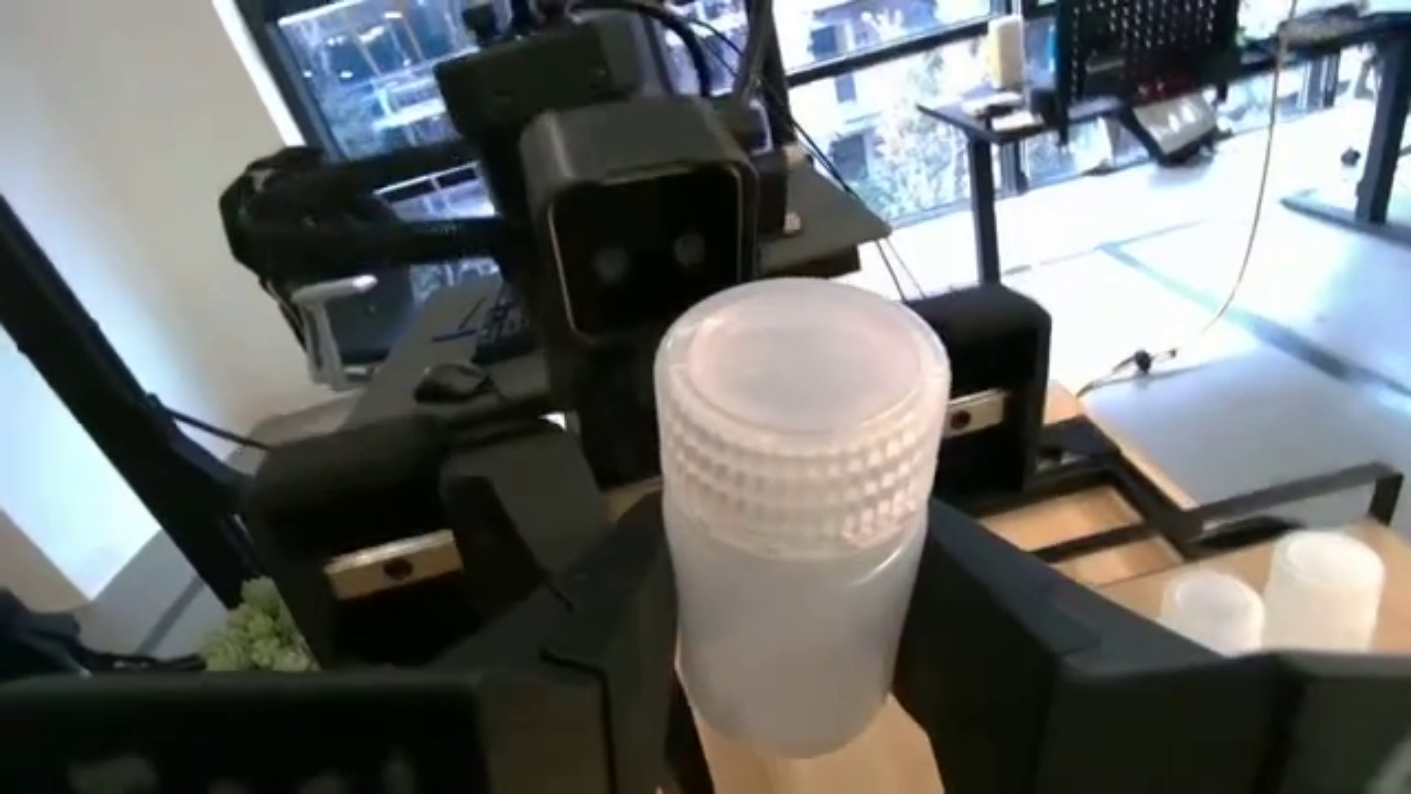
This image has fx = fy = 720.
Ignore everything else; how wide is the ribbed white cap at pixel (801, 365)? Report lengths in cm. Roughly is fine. Approximately 3 cm.
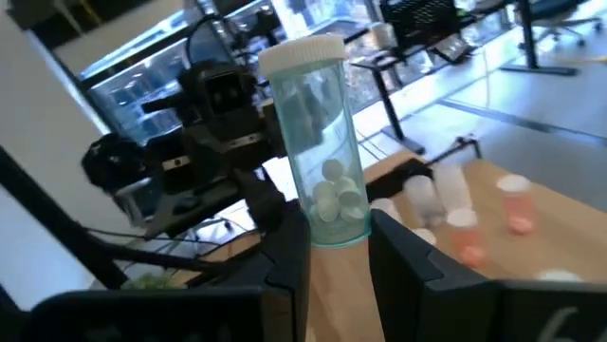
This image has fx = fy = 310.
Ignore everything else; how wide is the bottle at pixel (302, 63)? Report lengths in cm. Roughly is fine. Approximately 2 cm.
